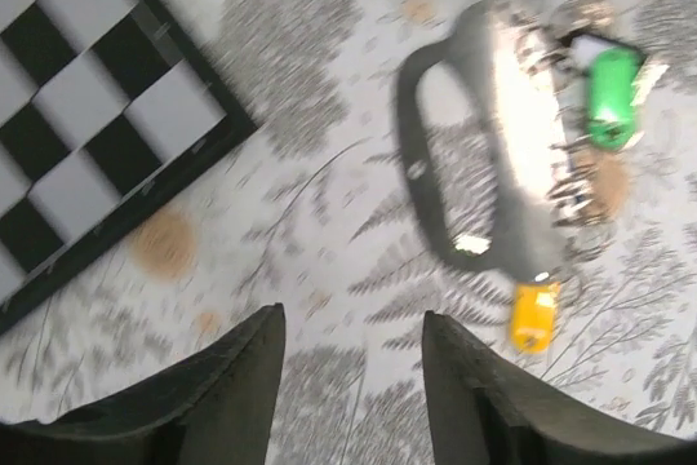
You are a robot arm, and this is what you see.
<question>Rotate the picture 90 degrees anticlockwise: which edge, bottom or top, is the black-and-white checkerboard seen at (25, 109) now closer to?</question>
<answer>bottom</answer>
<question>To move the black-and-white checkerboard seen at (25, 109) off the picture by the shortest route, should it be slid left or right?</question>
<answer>left</answer>
